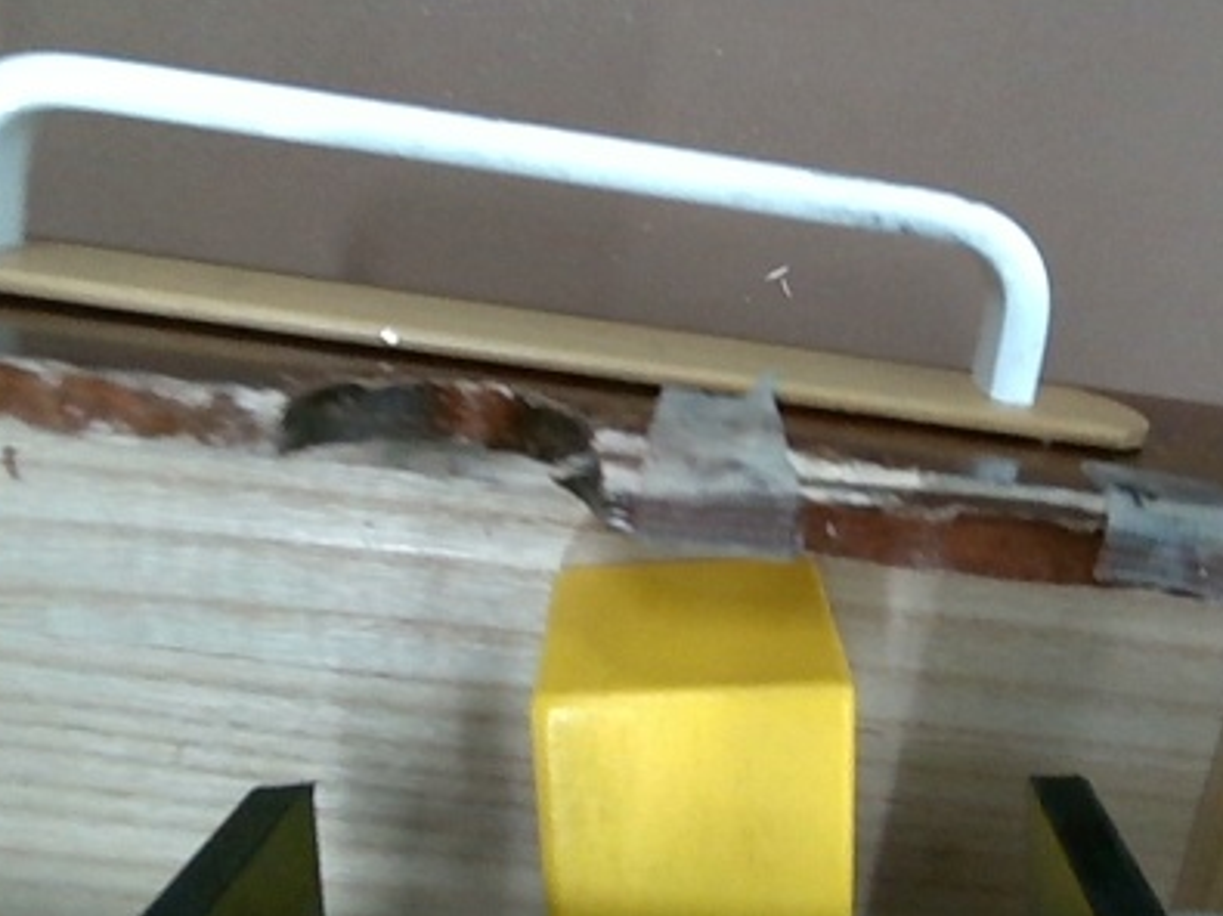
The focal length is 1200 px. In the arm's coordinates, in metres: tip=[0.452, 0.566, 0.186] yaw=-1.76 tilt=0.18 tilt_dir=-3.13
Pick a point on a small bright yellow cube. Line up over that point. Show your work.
Small bright yellow cube: at (692, 756)
Spot straight below the gripper: (676, 735)
Offset right in the picture ~ 0.003 m
Offset up in the picture ~ -0.004 m
Picture right, in the arm's axes = (cos(yaw), sin(yaw)) = (cos(-1.76), sin(-1.76)) = (-0.188, -0.982)
Picture up, in the arm's axes = (-sin(yaw), cos(yaw)) = (0.982, -0.188)
Move = offset right * picture right + offset up * picture up = 0.003 * (-0.188, -0.982) + (-0.004) * (0.982, -0.188) = (-0.004, -0.002) m
Target = tip + move = (0.452, 0.566) + (-0.004, -0.002) = (0.448, 0.564) m
Distance to move = sqrt((-0.004)**2 + (-0.002)**2) = 0.004 m
Lined up to begin with (within 0.02 m)? 0.004 < 0.02, so yes
